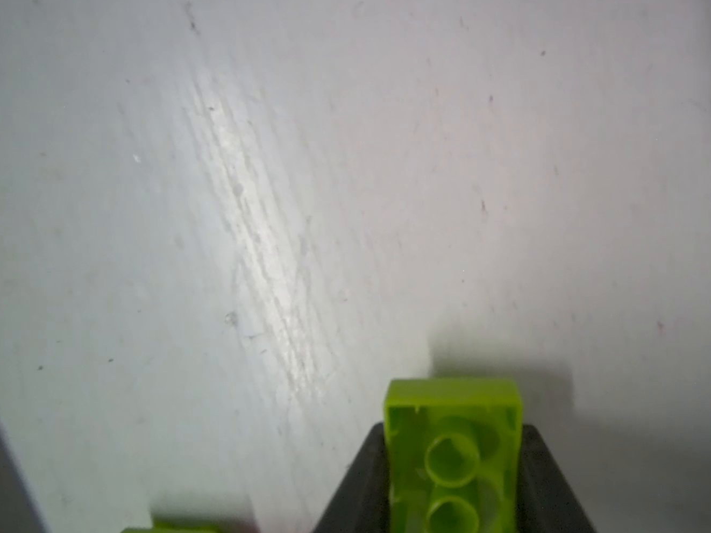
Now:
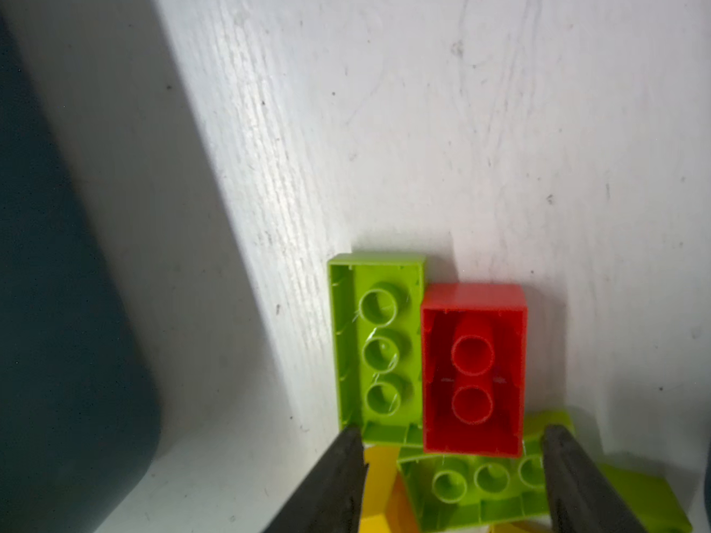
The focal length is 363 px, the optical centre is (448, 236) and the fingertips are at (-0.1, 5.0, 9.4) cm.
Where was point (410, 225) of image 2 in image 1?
[206, 488]
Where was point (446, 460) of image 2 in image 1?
out of view
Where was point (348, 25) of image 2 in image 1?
[117, 296]
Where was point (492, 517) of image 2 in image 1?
out of view
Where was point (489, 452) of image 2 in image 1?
out of view
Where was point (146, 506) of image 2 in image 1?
out of view
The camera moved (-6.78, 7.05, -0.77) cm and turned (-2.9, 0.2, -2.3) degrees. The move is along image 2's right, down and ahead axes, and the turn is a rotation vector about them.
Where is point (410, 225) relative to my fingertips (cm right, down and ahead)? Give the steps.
Same point in image 1: (206, 488)
Lens distortion: small
Without the rotation = (206, 488) rotated by (2.9, -0.2, 2.3) degrees = (203, 453)
Shift in y = 453 − 225 = 228 px
Pixels from centre = 453 − 236 = 217 px
Depth = (focal length × move down − pixels from centre × move ahead) ÷ shift = (363 × 7.05 − 217 × (-0.77)) ÷ 228 = (2559.15 − (-167.09)) ÷ 228 = 2726.24 ÷ 228 = 12.0 cm
Right of the camera = (x − centre x) × depth ÷ focal length = (410 − 448) × 12.0 ÷ 363 = -1.3 cm
Down from the camera = (y − centre y) × depth ÷ focal length = (225 − 236) × 12.0 ÷ 363 = -0.4 cm
Offset = (right, down, depth) − fingertips = (-1.3, -0.4, 12.0) − (-0.1, 5.0, 9.4) = (-1.2, -5.4, 2.6) cm
Between the fingers? no
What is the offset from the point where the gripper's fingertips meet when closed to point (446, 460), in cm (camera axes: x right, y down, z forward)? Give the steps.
Same point in image 1: out of view, so can't triangulate
Depth by eye ≈ 13.3 cm
Right of the camera ≈ -0.1 cm
Down from the camera ≈ 7.7 cm
Offset = (right, down, depth) − fingertips = (-0.1, 7.7, 13.3) − (-0.1, 5.0, 9.4) = (0.0, 2.7, 3.9) cm
Between the fingers? no
